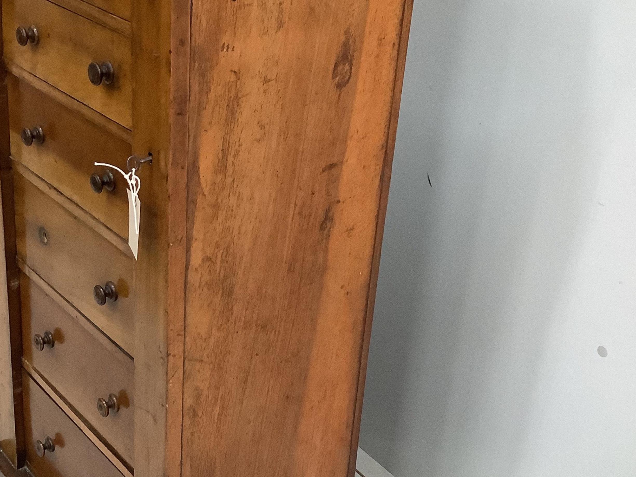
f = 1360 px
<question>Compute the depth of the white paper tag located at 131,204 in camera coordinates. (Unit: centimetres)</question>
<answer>153.5 centimetres</answer>
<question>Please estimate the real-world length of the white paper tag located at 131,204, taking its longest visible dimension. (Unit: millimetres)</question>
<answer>105 millimetres</answer>
